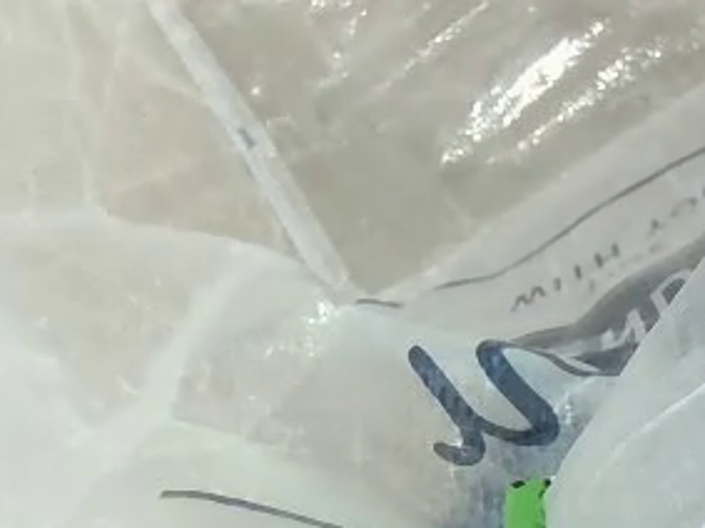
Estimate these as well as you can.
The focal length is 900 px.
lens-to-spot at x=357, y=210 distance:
30.3 cm.
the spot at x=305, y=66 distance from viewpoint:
29.7 cm.
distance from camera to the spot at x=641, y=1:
26.9 cm.
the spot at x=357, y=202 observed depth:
30.3 cm.
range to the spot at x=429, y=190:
29.9 cm.
